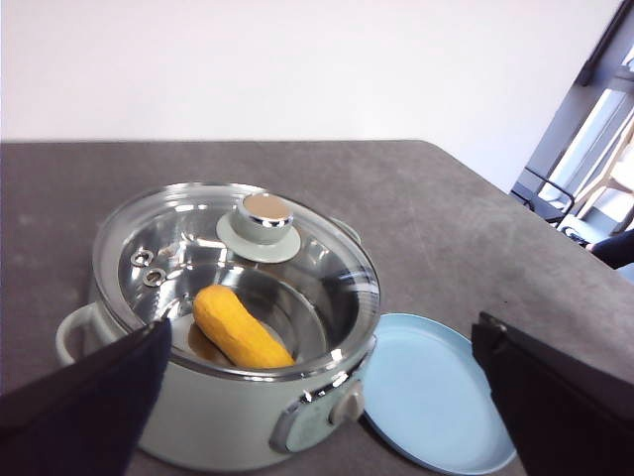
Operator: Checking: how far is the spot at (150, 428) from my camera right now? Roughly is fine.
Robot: 8 centimeters
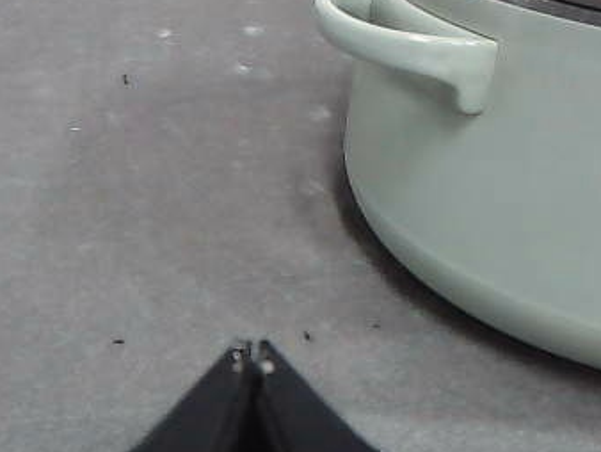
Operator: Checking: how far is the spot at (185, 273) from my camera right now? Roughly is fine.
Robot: 34 centimeters
